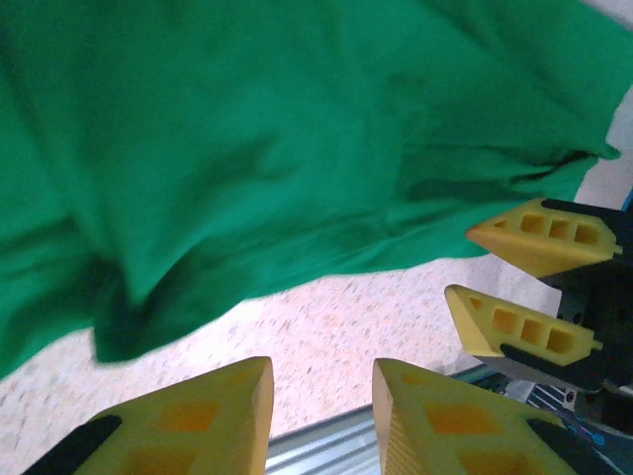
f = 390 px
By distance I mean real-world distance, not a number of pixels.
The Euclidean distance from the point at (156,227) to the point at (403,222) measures 0.167 meters.
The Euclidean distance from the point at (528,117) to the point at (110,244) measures 0.326 meters.
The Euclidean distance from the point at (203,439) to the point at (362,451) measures 0.398 meters.
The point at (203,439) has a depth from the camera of 0.058 meters.
